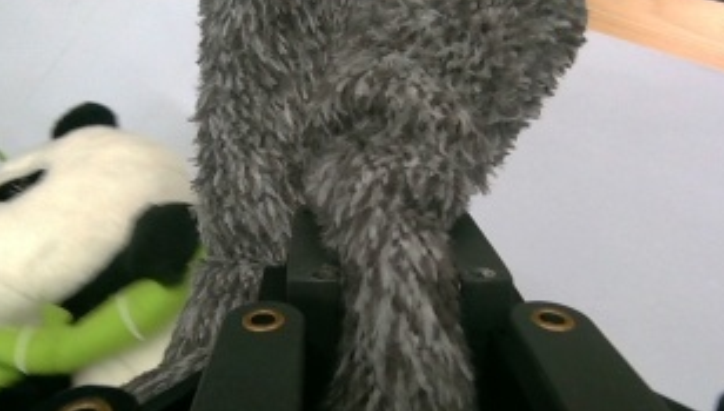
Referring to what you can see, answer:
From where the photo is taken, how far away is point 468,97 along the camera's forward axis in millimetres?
95

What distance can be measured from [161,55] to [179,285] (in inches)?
9.68

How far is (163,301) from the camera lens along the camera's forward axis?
0.19 metres

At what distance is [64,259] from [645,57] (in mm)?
330

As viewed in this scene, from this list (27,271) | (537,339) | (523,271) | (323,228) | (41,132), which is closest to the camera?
(537,339)

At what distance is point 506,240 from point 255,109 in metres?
0.20

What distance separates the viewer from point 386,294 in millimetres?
77

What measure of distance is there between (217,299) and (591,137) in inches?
10.37

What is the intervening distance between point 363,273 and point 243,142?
0.155 feet

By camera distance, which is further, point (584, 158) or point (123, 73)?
point (123, 73)

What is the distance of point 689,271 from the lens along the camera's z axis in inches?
10.31

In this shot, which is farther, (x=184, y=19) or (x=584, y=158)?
(x=184, y=19)

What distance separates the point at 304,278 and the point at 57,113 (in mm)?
370

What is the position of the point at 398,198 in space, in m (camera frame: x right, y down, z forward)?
(0.006, -0.001, 0.087)

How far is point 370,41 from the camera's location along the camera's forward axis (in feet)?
0.34

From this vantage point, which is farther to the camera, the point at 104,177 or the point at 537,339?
the point at 104,177

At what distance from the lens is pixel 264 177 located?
10.8cm

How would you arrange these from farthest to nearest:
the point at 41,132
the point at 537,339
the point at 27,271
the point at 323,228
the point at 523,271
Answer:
1. the point at 41,132
2. the point at 523,271
3. the point at 27,271
4. the point at 323,228
5. the point at 537,339

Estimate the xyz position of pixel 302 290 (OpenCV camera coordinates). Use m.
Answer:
(-0.009, 0.013, 0.078)

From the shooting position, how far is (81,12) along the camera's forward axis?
0.41 m

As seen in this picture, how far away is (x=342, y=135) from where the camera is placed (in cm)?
9.8

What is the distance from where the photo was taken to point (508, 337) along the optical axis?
72 millimetres

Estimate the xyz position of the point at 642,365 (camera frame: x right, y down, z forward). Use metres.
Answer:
(0.133, 0.076, 0.249)
